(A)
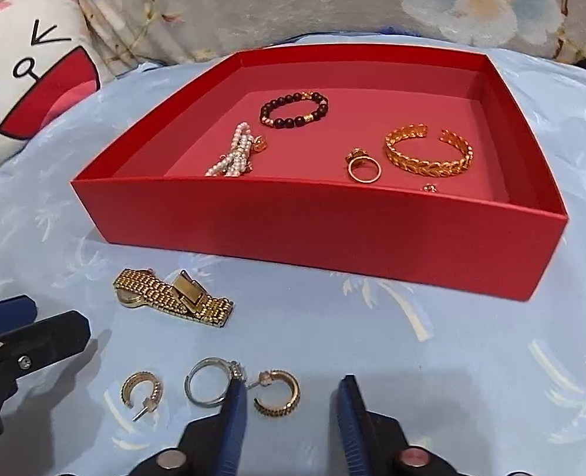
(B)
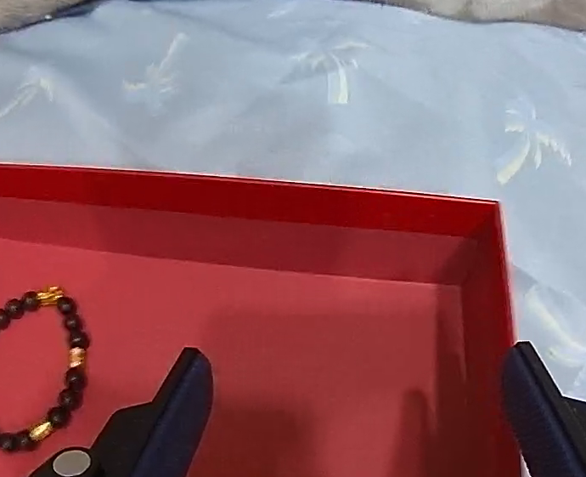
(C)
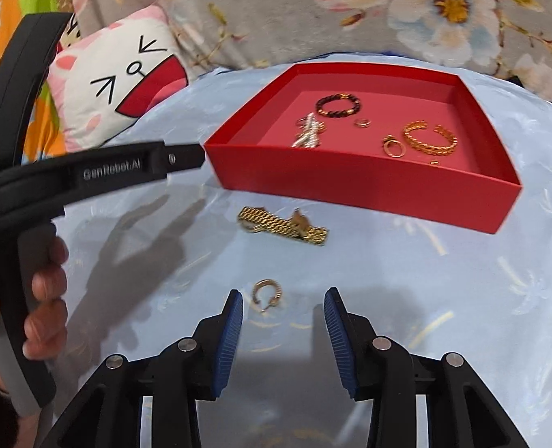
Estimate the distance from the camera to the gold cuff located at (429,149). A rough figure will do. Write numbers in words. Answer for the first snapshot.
Nine inches
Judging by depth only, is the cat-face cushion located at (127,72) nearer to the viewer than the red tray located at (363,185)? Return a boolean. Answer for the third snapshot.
False
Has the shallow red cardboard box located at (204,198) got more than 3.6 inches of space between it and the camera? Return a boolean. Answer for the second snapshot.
True
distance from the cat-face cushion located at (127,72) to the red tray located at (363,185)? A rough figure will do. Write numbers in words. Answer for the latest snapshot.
Twenty-two inches
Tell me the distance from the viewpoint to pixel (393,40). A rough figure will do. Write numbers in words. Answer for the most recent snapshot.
Fourteen inches
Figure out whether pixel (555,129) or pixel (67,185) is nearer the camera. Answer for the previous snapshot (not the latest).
Pixel (67,185)
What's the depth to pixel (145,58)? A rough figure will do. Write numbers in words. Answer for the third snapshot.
Sixteen inches
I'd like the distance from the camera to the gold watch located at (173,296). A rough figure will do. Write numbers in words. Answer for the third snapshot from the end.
Six inches
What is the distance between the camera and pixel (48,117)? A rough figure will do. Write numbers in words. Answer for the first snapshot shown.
Eighteen inches
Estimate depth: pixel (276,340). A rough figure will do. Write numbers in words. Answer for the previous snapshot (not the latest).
Seven inches
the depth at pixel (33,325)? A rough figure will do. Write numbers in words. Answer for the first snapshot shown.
Four inches
